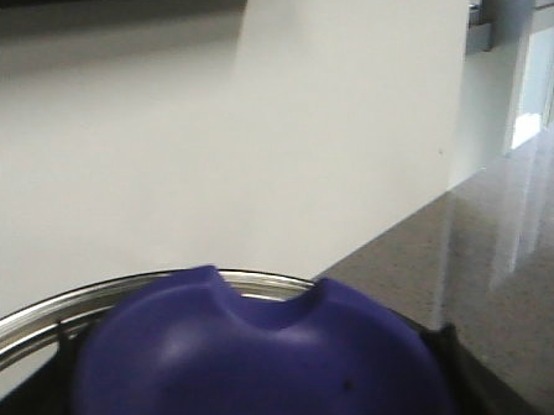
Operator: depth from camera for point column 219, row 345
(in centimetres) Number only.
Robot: 10.0
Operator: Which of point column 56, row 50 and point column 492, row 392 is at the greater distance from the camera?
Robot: point column 56, row 50
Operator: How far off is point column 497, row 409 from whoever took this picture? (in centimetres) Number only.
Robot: 8.2
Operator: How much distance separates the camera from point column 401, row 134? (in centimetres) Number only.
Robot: 69.0
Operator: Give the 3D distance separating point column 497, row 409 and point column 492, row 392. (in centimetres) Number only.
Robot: 0.5
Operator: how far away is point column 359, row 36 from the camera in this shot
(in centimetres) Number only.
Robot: 57.0
